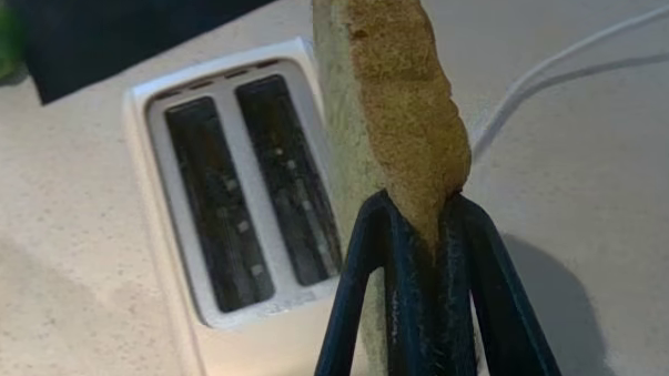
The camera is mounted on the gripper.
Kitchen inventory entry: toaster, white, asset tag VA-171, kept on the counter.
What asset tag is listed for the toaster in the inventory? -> VA-171
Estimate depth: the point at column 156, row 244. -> ~37.3 centimetres
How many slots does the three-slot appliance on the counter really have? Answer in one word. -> Two
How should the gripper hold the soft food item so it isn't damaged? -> Grip it gently, with just enough force to keep it from slipping without crushing it.
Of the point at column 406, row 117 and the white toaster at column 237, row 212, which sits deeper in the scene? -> the white toaster at column 237, row 212
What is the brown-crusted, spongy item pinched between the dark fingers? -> A slice of bread
